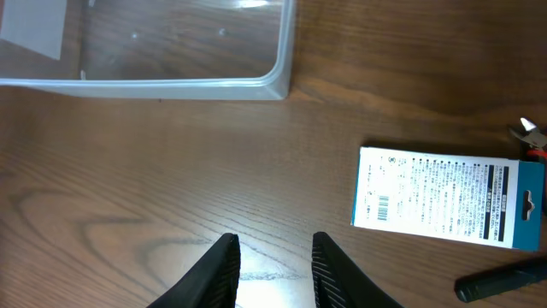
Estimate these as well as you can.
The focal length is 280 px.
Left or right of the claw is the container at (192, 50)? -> Going by the photo, left.
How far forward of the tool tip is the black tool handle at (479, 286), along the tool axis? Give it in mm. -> I'd say 104 millimetres.
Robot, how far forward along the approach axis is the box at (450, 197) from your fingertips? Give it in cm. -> About 13.6 centimetres along the axis.
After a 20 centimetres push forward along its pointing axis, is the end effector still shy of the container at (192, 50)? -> yes
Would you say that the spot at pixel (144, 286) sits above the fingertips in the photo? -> No.
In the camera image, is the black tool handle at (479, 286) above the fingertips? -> No.
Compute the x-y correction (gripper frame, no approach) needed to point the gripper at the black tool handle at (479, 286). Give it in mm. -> Move 186 millimetres right and 139 millimetres down.
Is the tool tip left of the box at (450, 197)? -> yes
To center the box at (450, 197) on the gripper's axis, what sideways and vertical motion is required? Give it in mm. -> It's 159 millimetres right and 66 millimetres down in the gripper's frame.
